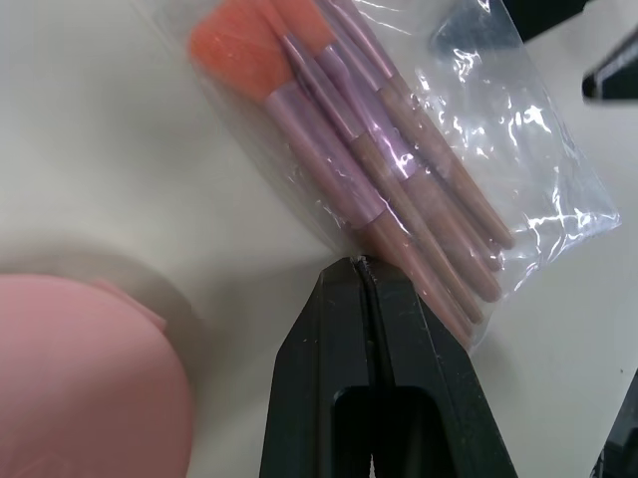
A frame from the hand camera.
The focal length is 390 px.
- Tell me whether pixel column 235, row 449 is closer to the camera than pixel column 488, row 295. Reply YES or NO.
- YES.
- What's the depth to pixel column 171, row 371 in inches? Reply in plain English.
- 2.9 inches or so.
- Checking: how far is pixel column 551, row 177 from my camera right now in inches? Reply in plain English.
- About 5.2 inches.
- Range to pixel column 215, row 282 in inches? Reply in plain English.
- Somewhere near 3.4 inches.
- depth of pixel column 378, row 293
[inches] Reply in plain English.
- Roughly 2.8 inches from the viewpoint.
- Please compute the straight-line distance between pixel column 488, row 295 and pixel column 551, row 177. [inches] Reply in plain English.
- I get 2.0 inches.
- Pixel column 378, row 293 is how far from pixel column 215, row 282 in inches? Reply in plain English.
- 1.5 inches or so.
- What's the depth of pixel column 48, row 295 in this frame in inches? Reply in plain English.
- Pixel column 48, row 295 sits about 2.7 inches away.
